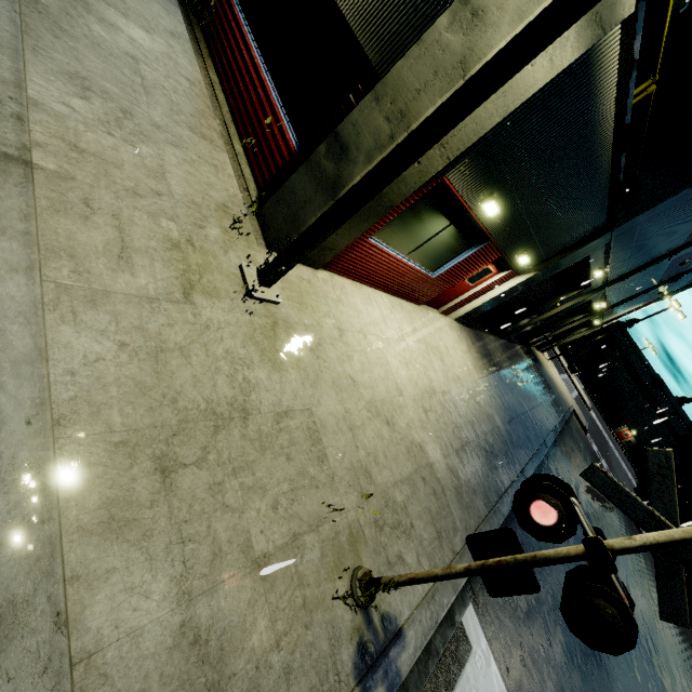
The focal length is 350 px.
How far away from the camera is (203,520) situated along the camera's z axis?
2.70 meters

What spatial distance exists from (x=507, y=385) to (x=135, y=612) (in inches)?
541

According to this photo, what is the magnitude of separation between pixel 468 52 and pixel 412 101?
2.31 feet

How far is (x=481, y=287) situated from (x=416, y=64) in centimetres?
741

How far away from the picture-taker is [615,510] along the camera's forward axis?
21422mm

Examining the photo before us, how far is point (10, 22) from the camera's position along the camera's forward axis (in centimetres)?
354

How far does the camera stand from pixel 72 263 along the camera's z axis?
113 inches

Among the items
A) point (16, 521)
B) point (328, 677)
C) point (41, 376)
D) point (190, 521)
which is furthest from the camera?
point (328, 677)

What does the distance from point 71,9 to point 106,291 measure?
433cm

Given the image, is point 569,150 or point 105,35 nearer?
point 105,35

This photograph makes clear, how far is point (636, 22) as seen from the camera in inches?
149

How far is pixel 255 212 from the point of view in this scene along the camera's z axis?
18.7 ft

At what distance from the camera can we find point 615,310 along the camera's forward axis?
2503 centimetres

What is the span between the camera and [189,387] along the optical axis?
3.15 metres

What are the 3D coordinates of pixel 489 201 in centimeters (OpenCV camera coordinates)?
(257, -259, 621)

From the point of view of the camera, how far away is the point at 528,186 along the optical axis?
253 inches

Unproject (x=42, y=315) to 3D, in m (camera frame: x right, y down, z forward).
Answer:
(-2.21, -0.22, 2.52)

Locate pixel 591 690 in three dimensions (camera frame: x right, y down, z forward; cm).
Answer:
(501, 702, 705)

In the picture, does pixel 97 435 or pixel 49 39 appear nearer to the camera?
pixel 97 435

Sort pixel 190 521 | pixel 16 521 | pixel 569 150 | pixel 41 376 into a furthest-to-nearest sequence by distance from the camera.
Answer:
pixel 569 150
pixel 190 521
pixel 41 376
pixel 16 521

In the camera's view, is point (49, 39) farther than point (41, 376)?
Yes

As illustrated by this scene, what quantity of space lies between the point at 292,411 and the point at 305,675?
2.25 m

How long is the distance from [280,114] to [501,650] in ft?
30.5
